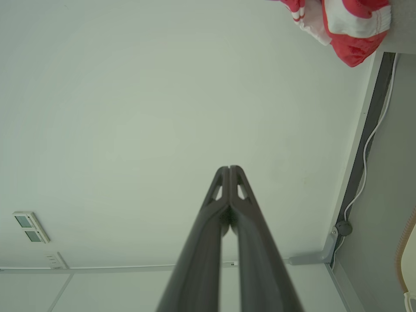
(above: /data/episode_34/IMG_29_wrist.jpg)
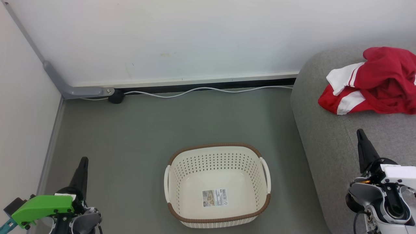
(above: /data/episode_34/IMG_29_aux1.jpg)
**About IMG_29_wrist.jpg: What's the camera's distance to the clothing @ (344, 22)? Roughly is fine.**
18 centimeters

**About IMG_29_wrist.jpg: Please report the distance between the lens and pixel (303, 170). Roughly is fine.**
69 centimeters

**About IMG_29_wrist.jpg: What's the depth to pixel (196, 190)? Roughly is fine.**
75 centimeters

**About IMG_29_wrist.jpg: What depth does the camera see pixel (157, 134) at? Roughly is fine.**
65 centimeters

